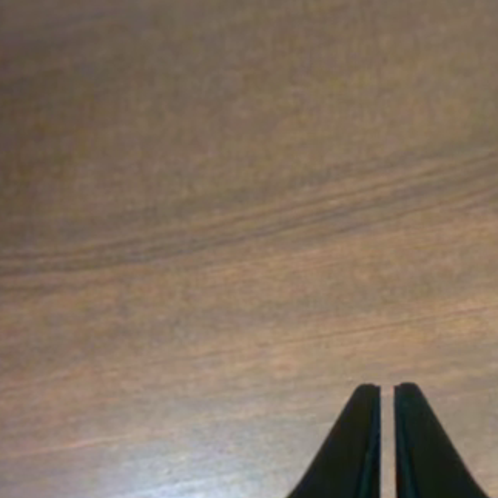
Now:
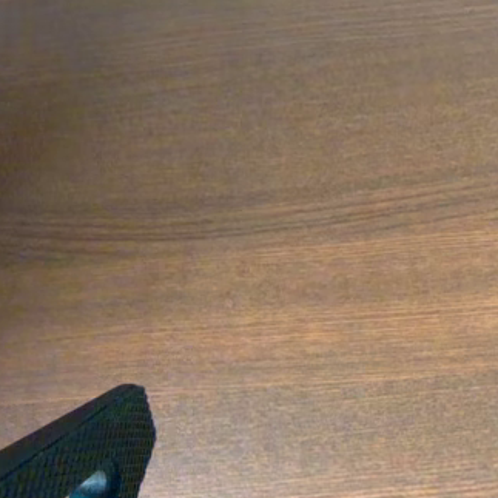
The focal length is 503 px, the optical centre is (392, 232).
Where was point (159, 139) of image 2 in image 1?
[55, 140]
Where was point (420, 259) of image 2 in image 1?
[383, 264]
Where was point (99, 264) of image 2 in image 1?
[23, 303]
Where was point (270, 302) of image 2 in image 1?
[225, 329]
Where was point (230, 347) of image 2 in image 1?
[191, 381]
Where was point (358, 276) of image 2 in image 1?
[317, 290]
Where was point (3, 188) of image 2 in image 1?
out of view
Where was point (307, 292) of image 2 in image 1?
[264, 313]
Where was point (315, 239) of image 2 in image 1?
[263, 251]
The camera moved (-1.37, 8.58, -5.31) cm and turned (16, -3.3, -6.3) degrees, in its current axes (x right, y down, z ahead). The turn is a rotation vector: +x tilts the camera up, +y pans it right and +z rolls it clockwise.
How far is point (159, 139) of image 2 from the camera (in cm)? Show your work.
In image 1: (55, 140)
Lens distortion: small
With the camera's turn undone = (55, 140) rotated by (-16, 3.3, 6.3) degrees = (106, 249)
Shift in y = 249 - 139 = 110 px
Pixels from centre = 249 - 232 = 17 px
Depth = (focal length * move down - pixels from centre * move ahead) / shift = (503 * 8.58 - 17 * (-5.31)) / 110 = (4315.74 - (-90.27)) / 110 = 4406.01 / 110 = 40.1 cm
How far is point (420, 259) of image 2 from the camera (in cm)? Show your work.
In image 1: (383, 264)
Lens distortion: small
With the camera's turn undone = (383, 264) rotated by (-16, 3.3, 6.3) degrees = (401, 412)
Shift in y = 412 - 259 = 153 px
Pixels from centre = 412 - 232 = 180 px
Depth = (focal length * move down - pixels from centre * move ahead) / shift = (503 * 8.58 - 180 * (-5.31)) / 153 = (4315.74 - (-955.8)) / 153 = 5271.54 / 153 = 34.5 cm
